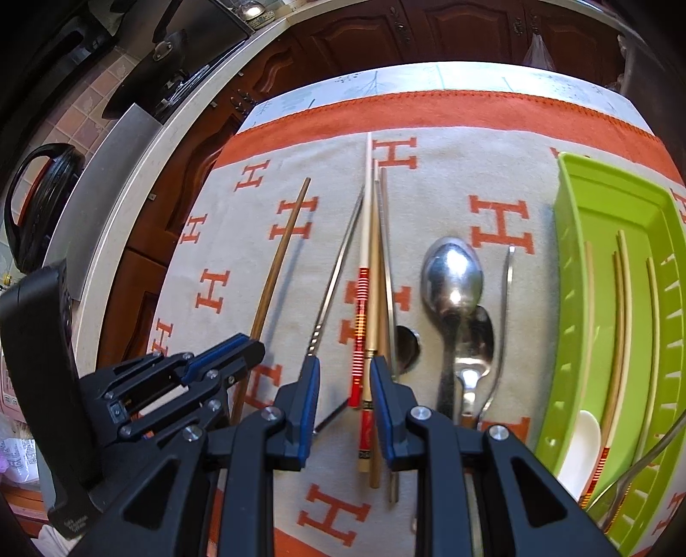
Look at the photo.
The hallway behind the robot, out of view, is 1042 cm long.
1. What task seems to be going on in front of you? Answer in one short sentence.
Chopsticks and other utensils seem to be getting sorted into a green tray.
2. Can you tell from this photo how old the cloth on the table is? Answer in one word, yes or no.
No
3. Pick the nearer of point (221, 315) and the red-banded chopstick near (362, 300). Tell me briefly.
the red-banded chopstick near (362, 300)
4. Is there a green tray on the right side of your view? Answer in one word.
Yes
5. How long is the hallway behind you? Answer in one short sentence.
The hallway behind me is 1042 cm long.
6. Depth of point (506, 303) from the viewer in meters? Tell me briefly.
Roughly 0.140 m.
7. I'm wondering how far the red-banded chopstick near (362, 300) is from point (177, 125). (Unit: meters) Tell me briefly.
About 0.473 m, straight-line.
